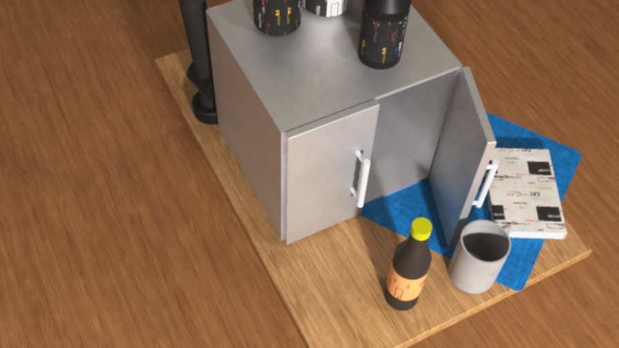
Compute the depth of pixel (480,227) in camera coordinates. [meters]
The camera is 1.25 m from pixel (480,227).
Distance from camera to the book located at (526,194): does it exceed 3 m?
No
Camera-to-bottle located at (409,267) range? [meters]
Its depth is about 1.14 m.
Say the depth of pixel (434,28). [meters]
It's roughly 2.54 m from the lens.
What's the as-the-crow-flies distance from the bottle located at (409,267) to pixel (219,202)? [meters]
Around 1.04 m.
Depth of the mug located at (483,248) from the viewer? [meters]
1.30 m.
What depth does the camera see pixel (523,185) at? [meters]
1.39 m, roughly.
